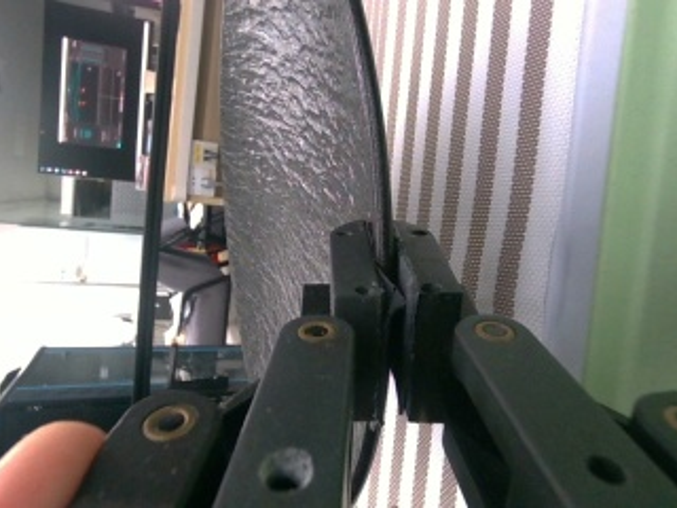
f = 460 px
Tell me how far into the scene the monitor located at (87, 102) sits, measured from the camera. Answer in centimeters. I'd estimate 168.3 cm.
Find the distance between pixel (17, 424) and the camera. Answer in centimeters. 122.2 cm.
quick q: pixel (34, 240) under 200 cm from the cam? no
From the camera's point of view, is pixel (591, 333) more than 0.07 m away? yes
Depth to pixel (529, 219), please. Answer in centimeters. Its depth is about 18.4 cm.
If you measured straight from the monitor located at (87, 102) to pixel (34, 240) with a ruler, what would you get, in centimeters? My estimate is 321.9 cm.
